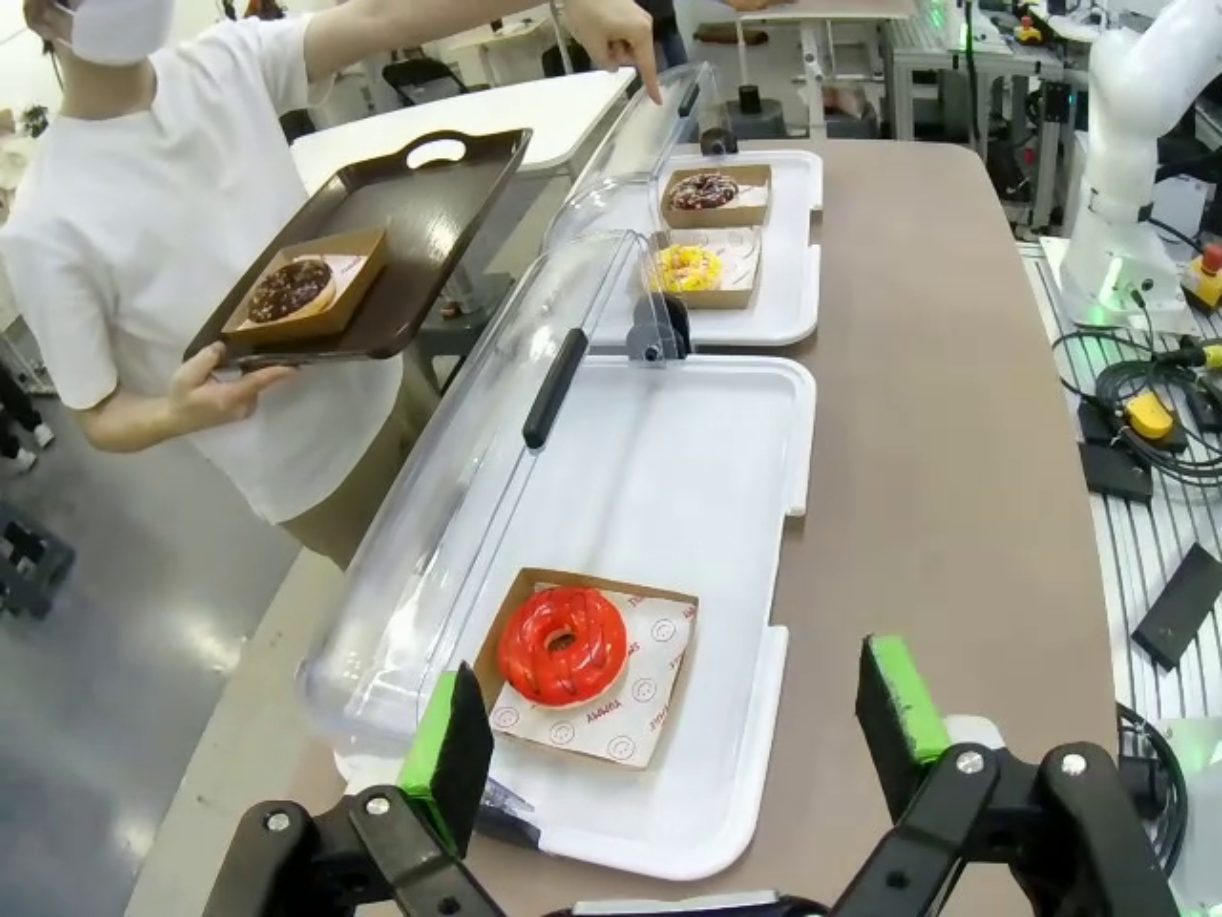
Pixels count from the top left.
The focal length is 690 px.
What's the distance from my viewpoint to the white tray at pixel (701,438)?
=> 614 mm
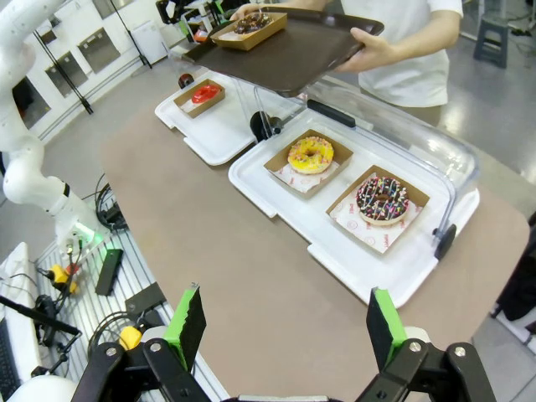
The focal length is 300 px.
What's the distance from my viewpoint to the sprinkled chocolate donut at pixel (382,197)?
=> 499 mm
